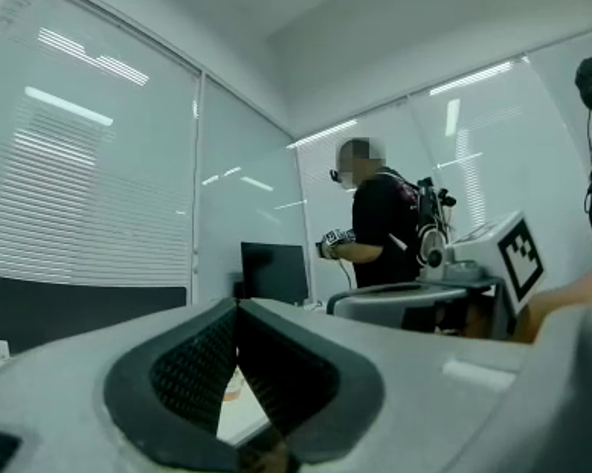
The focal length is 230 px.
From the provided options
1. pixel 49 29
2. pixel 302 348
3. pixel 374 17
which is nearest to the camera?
pixel 302 348

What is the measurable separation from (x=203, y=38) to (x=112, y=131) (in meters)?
1.24

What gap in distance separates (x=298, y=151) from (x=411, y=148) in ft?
3.49

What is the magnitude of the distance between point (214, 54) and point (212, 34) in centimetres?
26.3

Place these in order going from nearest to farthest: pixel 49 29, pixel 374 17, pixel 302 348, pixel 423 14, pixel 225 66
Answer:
pixel 302 348 < pixel 49 29 < pixel 225 66 < pixel 423 14 < pixel 374 17

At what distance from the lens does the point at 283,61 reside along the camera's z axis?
2.35 m

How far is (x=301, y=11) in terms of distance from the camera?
2.12m

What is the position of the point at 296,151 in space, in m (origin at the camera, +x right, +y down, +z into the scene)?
(0.031, -0.864, 2.290)

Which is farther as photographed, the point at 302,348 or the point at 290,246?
the point at 290,246

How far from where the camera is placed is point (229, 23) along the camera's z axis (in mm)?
1614

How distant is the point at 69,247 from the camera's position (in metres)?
0.57

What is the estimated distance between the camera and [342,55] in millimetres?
2043

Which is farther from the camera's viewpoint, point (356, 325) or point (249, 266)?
point (249, 266)

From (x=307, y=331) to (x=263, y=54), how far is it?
9.541 ft

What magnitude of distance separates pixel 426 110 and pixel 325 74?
1099 millimetres

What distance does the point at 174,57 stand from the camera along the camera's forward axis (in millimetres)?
1029

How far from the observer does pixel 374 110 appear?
1961mm

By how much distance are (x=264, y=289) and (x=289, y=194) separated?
1006mm

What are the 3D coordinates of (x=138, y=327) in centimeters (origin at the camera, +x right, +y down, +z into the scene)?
(-5.3, 3.5, 6.9)

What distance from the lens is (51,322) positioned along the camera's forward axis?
46.9 cm

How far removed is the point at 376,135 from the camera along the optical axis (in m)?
1.95

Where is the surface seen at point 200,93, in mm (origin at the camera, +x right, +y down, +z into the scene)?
(-581, -912, 1198)

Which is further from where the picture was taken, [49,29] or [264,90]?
[264,90]
